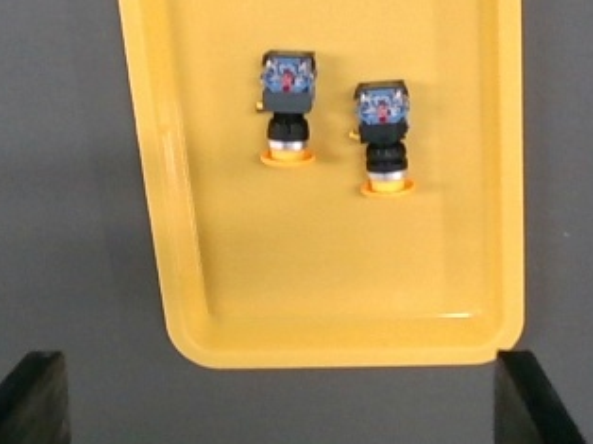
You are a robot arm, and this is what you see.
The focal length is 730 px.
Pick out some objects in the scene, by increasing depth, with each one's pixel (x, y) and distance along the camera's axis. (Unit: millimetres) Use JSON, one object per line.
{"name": "small toy figure", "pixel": [382, 106], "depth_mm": 491}
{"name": "small toy figure", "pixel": [288, 78], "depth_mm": 495}

